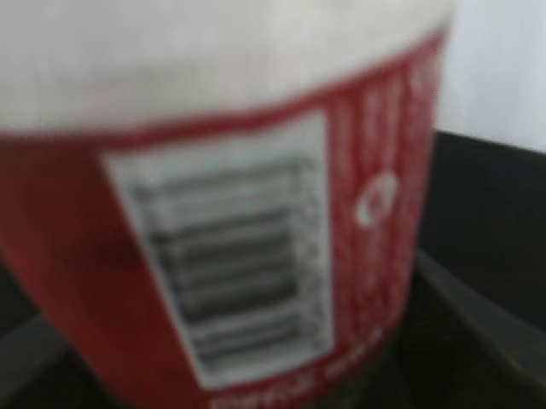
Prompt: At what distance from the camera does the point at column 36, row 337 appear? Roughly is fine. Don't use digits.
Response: Seven centimetres.

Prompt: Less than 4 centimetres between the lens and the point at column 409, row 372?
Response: No.

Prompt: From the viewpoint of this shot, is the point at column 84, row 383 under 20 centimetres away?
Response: Yes.

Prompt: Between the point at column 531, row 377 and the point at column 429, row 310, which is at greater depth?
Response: The point at column 429, row 310.

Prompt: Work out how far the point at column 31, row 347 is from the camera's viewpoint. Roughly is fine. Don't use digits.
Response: Seven centimetres.

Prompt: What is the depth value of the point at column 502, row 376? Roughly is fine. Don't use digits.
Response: Six centimetres.

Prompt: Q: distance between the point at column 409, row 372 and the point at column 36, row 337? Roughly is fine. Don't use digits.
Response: Eight centimetres.

